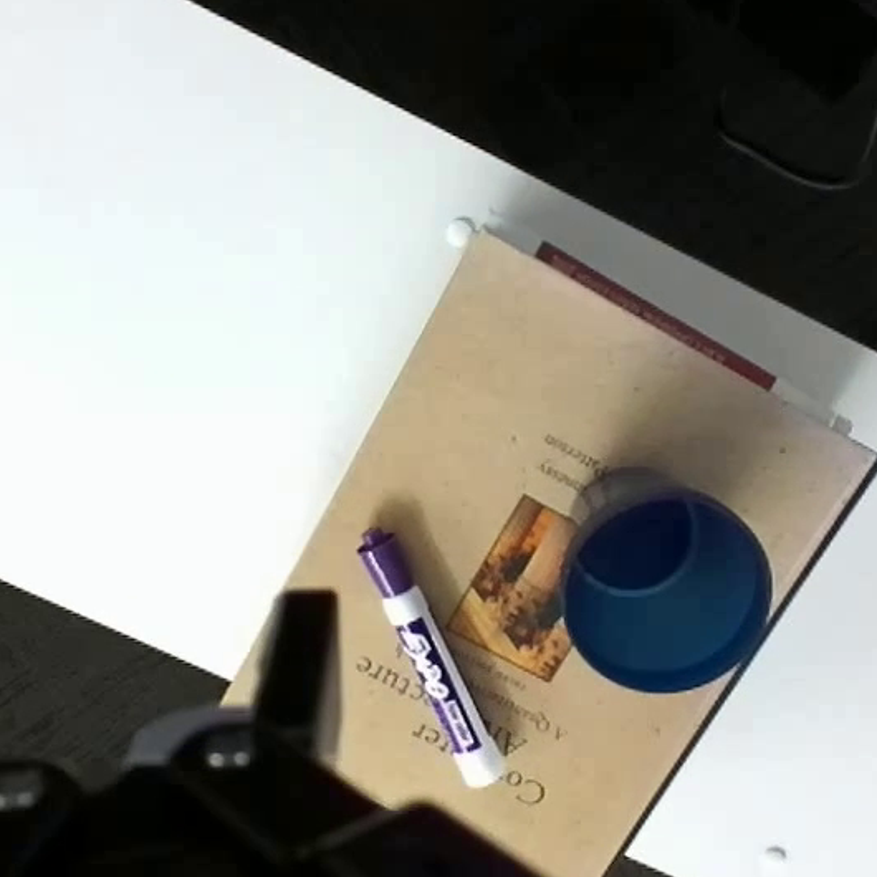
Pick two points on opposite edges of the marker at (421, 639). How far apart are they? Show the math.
Physical size ~ 12.3 cm
Edges: (369, 529), (490, 783)
Size in pixels = sqrt((490 - 369)**2 + (783 - 529)**2) = 281 px
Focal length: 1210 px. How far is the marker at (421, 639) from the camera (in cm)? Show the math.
Depth = focal length * physical size / size in pixels = 1210 * 12.3 / 281 = 53.0 cm
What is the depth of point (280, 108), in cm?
56.2
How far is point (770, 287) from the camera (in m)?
1.195
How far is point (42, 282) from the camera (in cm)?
58.3
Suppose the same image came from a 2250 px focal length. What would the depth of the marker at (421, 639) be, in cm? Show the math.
Depth = focal length * physical size / size in pixels = 2250 * 12.3 / 281 = 98.5 cm
